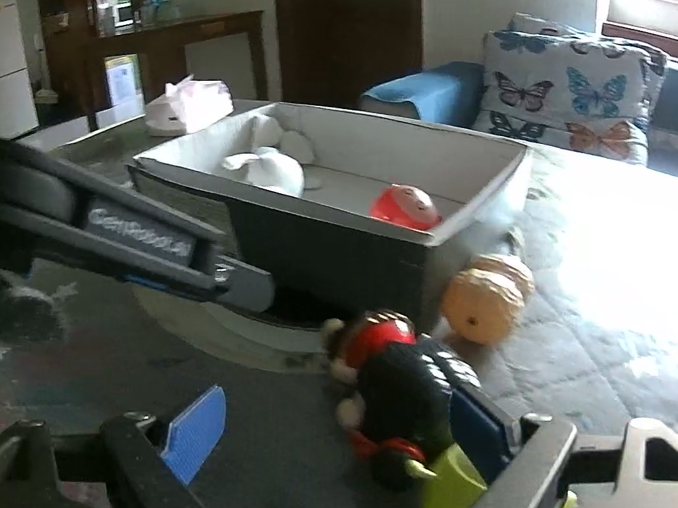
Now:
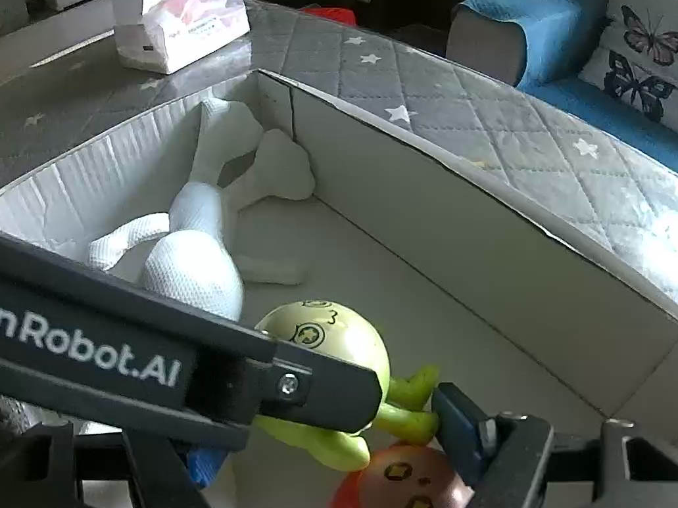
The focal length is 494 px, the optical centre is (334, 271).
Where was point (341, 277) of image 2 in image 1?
[337, 186]
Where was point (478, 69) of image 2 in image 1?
hidden
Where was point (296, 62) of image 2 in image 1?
hidden
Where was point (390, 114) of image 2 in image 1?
hidden
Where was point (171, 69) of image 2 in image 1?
[191, 132]
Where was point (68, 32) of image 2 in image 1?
hidden
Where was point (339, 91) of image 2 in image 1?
hidden
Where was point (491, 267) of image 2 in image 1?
[407, 157]
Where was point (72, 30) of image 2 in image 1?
hidden
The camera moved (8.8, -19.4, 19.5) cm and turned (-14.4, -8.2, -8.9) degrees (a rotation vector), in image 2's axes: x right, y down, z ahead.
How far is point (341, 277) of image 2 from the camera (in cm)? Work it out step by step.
Match in image 1: (337, 186)
Lens distortion: small
Corrected for the turn = (337, 186) rotated by (14.4, 8.2, 8.9) degrees = (436, 55)
Disparity in y = 55 - 277 = -222 px
Pixels from centre = 55 - 271 = -216 px
Depth = (focal length × move down - pixels from centre × move ahead) / disparity = (494 × (-19.4) - (-216) × 19.5) / (-222) = (-9583.6 - (-4212)) / (-222) = -5371.6 / (-222) = 24.2 cm
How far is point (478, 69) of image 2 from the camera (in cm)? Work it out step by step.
Match in image 1: hidden, so can't triangulate
Estimated depth ≈ 105.0 cm
